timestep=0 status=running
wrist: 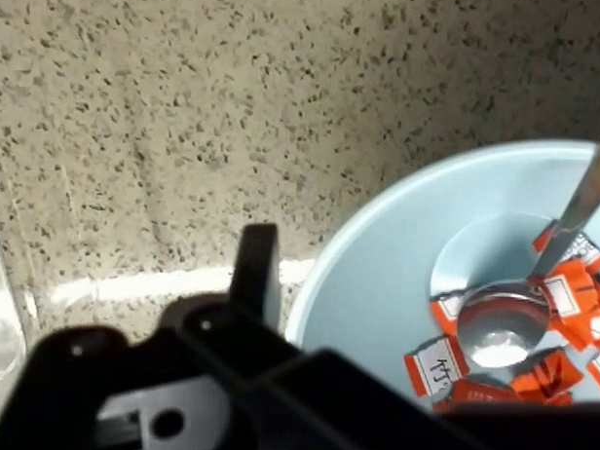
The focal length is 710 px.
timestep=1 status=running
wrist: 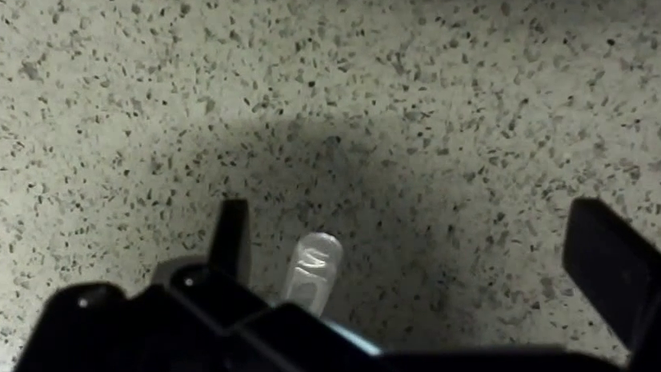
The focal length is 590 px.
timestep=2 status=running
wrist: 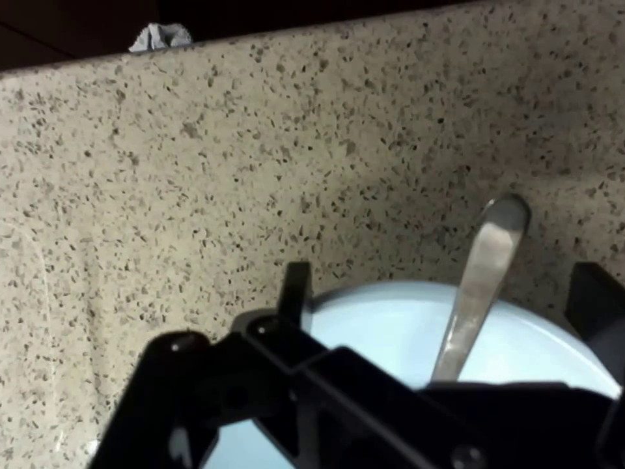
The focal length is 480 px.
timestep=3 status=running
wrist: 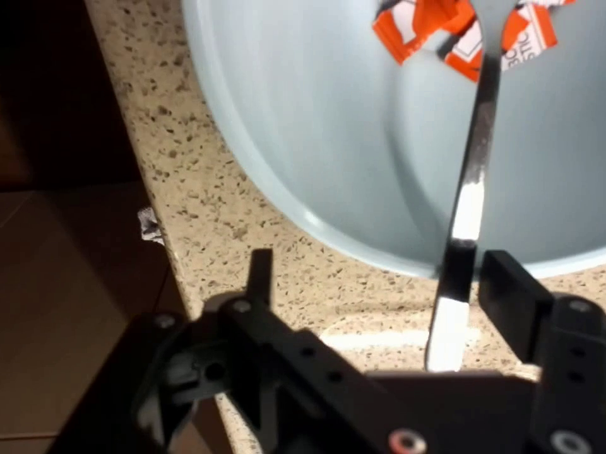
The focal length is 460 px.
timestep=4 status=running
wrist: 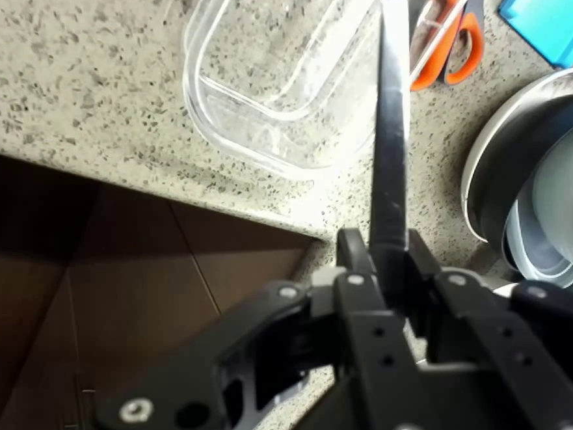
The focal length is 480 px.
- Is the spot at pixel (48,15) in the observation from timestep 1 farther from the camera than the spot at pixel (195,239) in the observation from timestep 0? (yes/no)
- No
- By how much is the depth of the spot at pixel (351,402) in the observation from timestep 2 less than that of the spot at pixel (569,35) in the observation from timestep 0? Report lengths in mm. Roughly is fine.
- 197 mm
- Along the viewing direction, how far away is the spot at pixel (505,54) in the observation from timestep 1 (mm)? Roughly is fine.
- Around 247 mm
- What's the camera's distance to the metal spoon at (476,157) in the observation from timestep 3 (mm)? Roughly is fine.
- Around 149 mm
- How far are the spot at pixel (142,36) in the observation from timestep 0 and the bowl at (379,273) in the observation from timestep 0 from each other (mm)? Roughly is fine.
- Around 143 mm
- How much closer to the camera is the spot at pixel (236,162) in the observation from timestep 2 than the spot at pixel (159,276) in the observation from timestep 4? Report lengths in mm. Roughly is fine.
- 505 mm
